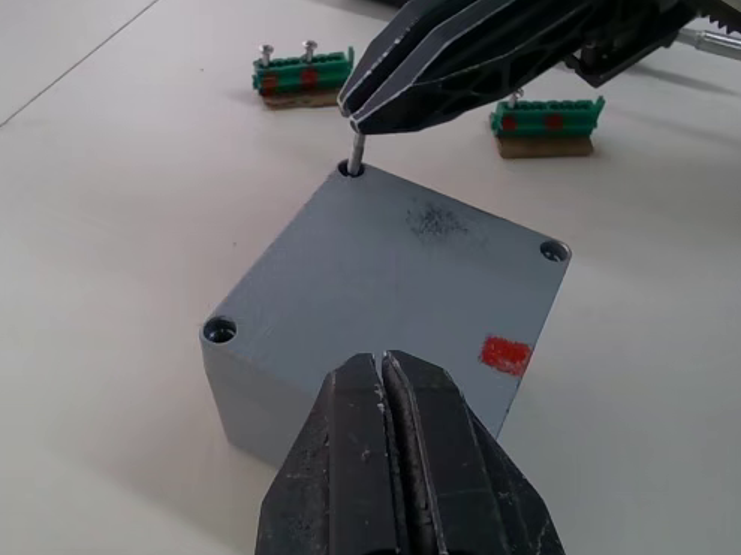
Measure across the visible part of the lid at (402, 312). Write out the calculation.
Real size ≈ 7.1 cm
Edges: (261, 256), (527, 361)
Size in the image = √((527 - 261)² + (361 - 256)²) = 286 px
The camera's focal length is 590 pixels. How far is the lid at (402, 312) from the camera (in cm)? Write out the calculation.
Distance = focal length · real size / size in the image = 590 · 7.1 / 286 = 14.6 cm
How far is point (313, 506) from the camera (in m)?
0.06
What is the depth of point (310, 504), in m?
0.06
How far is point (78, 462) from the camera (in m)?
0.17
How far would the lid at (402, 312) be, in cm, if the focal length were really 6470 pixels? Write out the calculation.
Distance = focal length · real size / size in the image = 6470 · 7.1 / 286 = 160.6 cm
